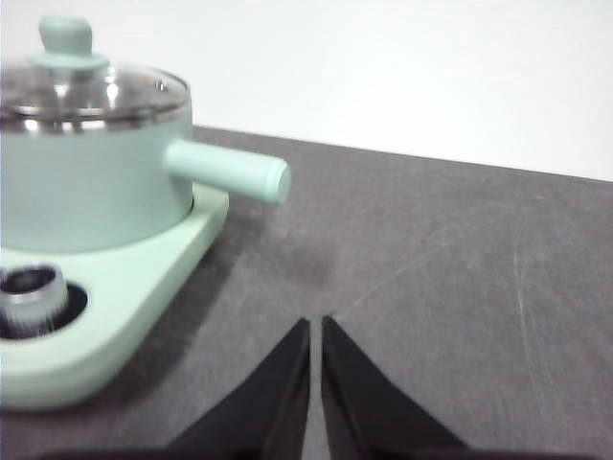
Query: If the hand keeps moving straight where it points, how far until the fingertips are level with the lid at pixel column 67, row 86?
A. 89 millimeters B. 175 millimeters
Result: B
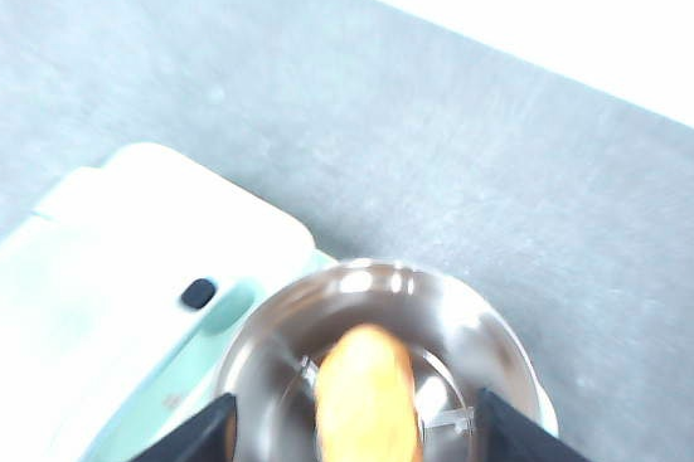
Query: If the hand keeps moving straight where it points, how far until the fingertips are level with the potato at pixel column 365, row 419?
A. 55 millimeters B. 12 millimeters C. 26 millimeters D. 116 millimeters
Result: D
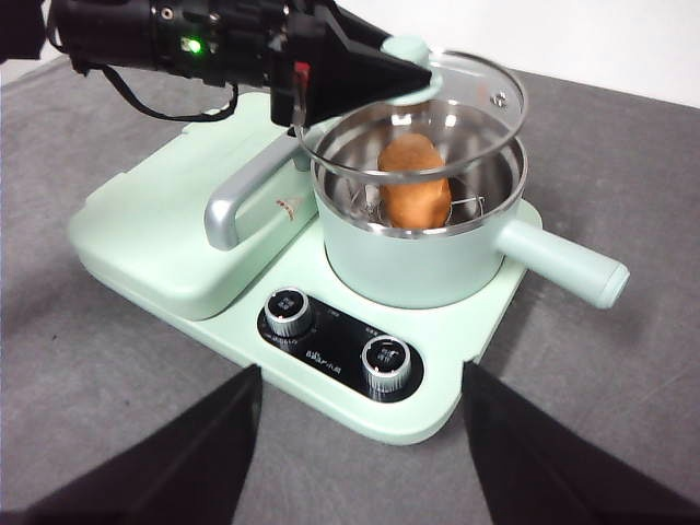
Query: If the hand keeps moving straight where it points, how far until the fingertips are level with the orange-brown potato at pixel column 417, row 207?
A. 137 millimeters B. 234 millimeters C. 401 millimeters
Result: B
